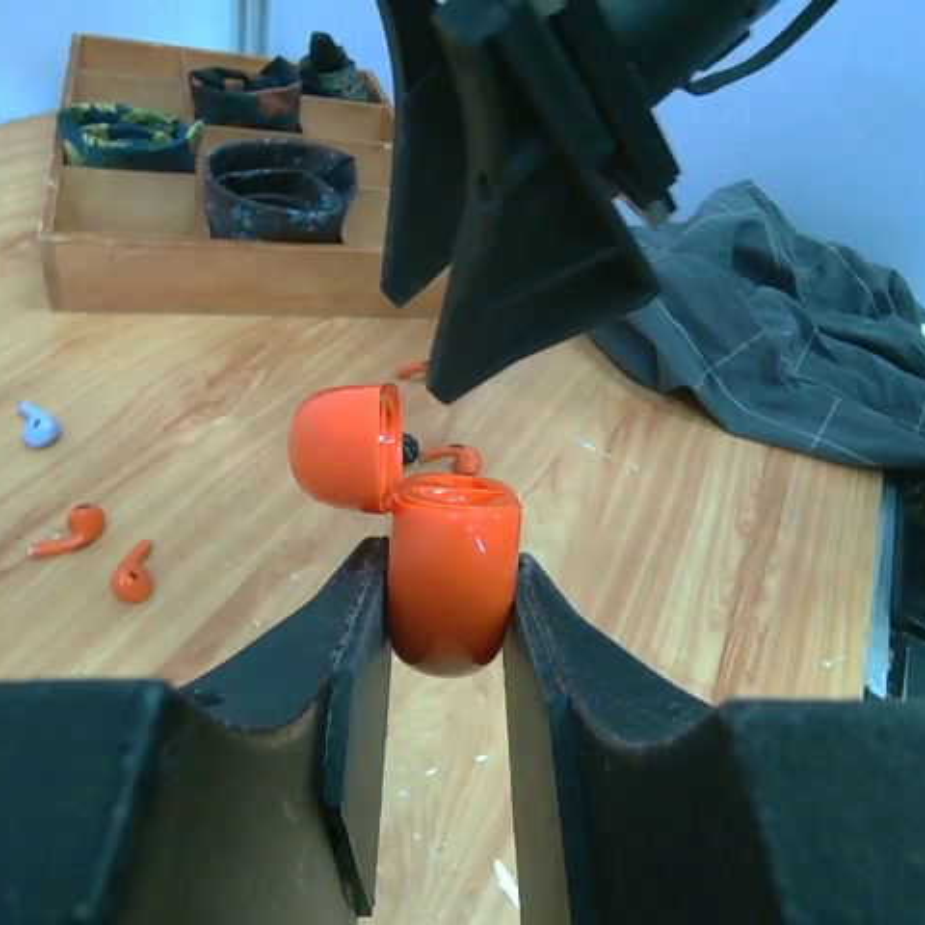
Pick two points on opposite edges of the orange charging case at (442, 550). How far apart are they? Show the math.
Actual size ≈ 4.6 cm
Endpoints: (348, 388), (499, 648)
Size in pixels = sqrt((499 - 348)^2 + (648 - 388)^2) = 301 px
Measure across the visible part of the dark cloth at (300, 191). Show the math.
Actual size ≈ 9.2 cm
Endpoints: (204, 186), (352, 195)
Size in pixels = sqrt((352 - 204)^2 + (195 - 186)^2) = 148 px
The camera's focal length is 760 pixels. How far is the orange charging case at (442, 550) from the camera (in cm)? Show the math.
Depth = focal length * actual size / size in pixels = 760 * 4.6 / 301 = 11.6 cm
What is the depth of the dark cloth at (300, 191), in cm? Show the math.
Depth = focal length * actual size / size in pixels = 760 * 9.2 / 148 = 47.2 cm
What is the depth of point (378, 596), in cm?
11.6
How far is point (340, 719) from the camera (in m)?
0.09
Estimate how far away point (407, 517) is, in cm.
11.2
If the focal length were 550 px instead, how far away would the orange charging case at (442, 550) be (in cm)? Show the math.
Depth = focal length * actual size / size in pixels = 550 * 4.6 / 301 = 8.4 cm
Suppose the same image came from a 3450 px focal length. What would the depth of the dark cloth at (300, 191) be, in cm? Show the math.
Depth = focal length * actual size / size in pixels = 3450 * 9.2 / 148 = 214.5 cm
